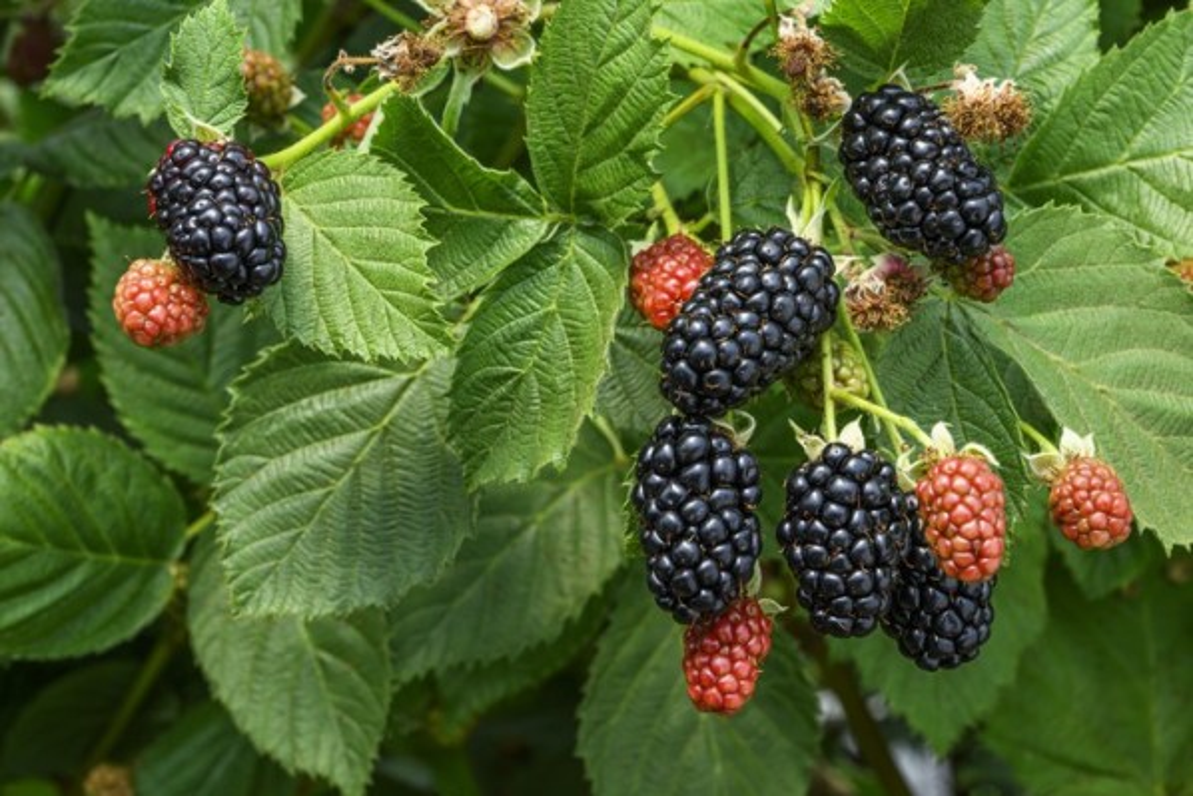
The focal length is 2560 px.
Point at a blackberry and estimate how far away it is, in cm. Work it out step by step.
Location: (697, 517)
Opposite edges: (691, 419), (703, 617)
Size in the image = √((703 - 691)² + (617 - 419)²) = 198 px
Real size ≈ 2.7 cm
Depth = focal length × real size / size in the image = 2560 × 2.7 / 198 = 34.9 cm
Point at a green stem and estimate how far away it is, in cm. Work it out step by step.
Location: (723, 168)
Opposite edges: (717, 92), (727, 238)
Size in the image = √((727 - 717)² + (238 - 92)²) = 146 px
Real size ≈ 2.1 cm
Depth = focal length × real size / size in the image = 2560 × 2.1 / 146 = 36.8 cm
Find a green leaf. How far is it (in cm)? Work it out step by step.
Location: (336, 483)
Opposite edges: (296, 613), (374, 366)
Size in the image = √((374 - 296)² + (613 - 366)²) = 259 px
Real size ≈ 4.1 cm
Depth = focal length × real size / size in the image = 2560 × 4.1 / 259 = 40.5 cm
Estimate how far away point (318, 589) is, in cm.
40.3
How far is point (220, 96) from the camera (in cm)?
36.0
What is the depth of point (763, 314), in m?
0.341
